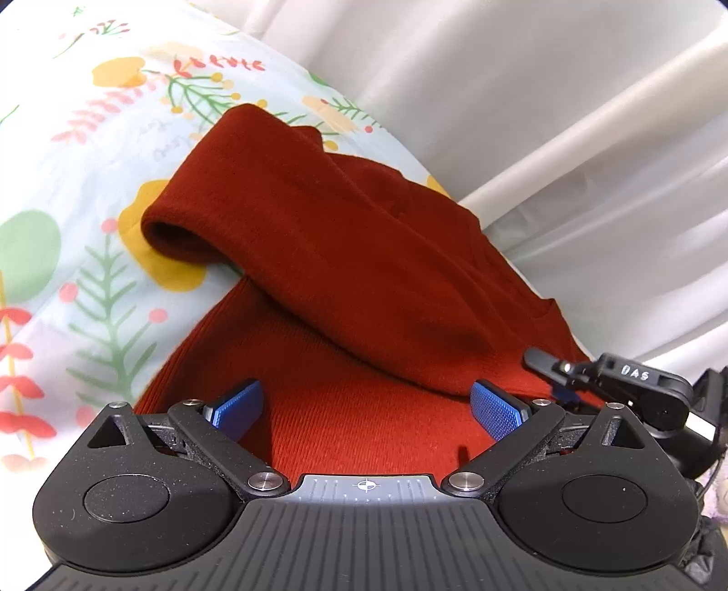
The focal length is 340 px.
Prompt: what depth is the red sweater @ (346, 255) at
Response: About 0.201 m

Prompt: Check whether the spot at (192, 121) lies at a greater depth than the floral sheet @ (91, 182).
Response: Yes

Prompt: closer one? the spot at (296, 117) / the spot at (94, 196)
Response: The spot at (94, 196)

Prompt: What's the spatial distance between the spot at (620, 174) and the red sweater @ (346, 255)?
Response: About 0.401 m

